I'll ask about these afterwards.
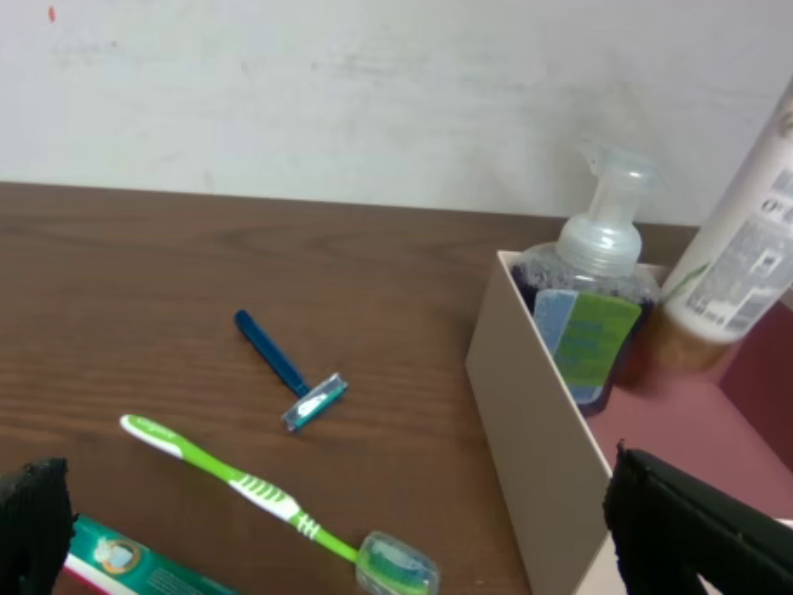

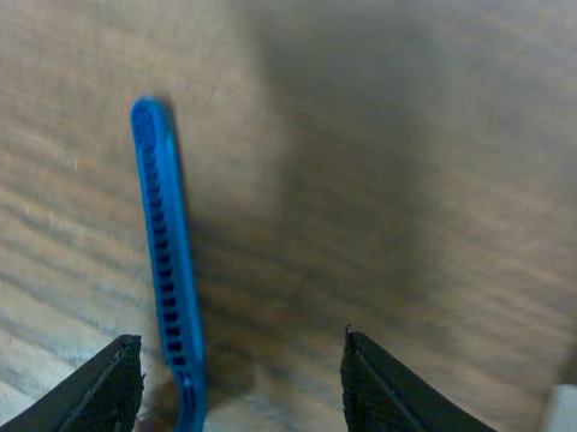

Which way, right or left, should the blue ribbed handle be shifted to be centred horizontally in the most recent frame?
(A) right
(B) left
A
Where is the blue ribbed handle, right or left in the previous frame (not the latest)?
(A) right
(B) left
B
